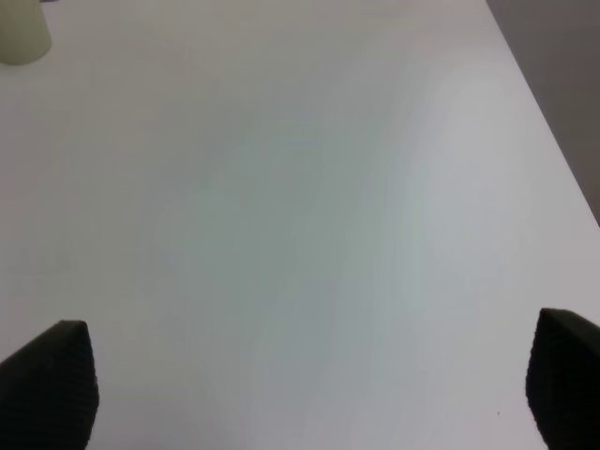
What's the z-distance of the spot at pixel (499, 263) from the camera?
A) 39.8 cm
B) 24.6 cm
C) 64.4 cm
A) 39.8 cm

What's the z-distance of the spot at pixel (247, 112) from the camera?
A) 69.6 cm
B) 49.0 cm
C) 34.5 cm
B) 49.0 cm

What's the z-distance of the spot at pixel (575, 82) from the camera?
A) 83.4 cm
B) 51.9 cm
A) 83.4 cm

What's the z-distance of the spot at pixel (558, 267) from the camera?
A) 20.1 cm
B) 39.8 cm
B) 39.8 cm

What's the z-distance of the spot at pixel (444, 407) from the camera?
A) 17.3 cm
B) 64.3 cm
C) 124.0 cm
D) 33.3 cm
D) 33.3 cm

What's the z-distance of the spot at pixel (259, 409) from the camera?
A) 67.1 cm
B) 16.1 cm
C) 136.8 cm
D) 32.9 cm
D) 32.9 cm

